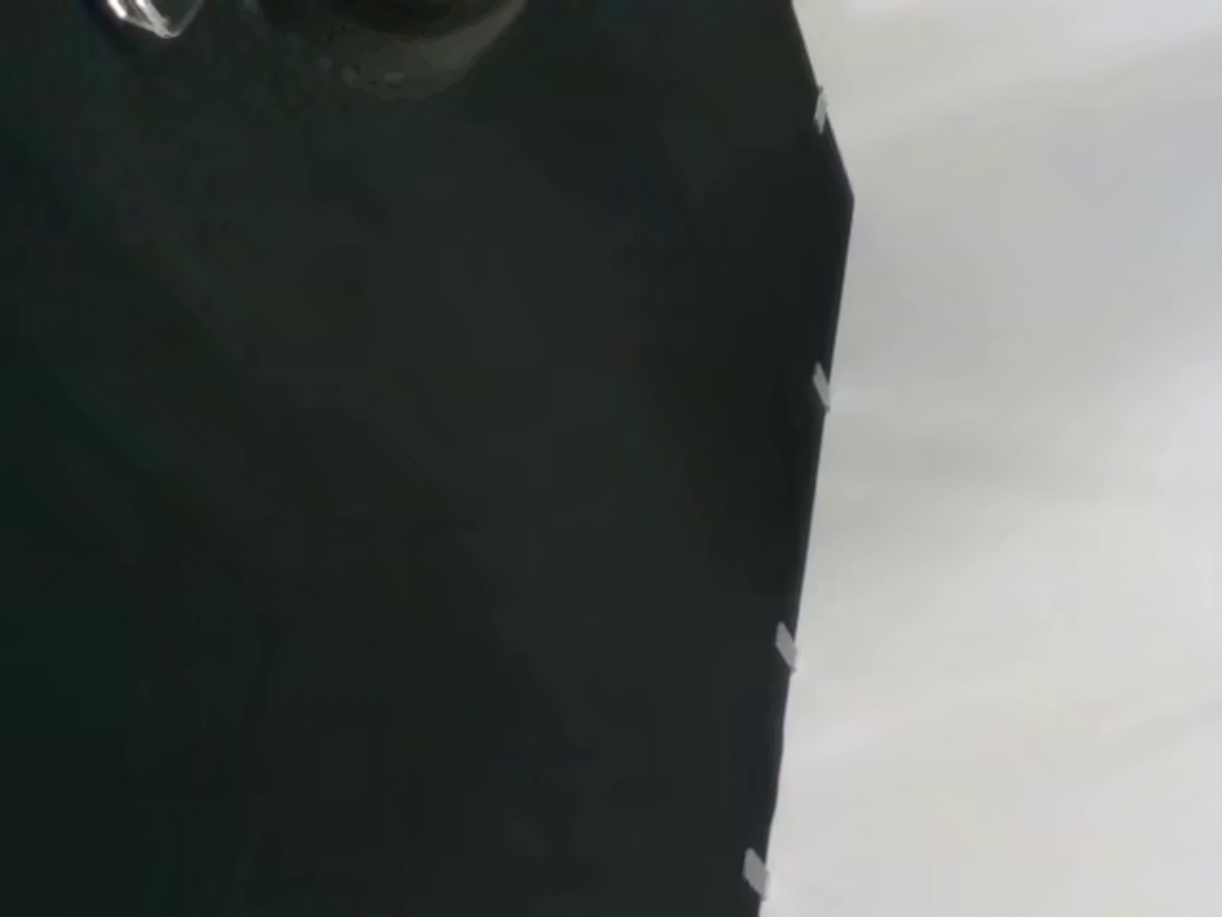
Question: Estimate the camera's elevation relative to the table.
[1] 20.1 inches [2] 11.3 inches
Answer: 2

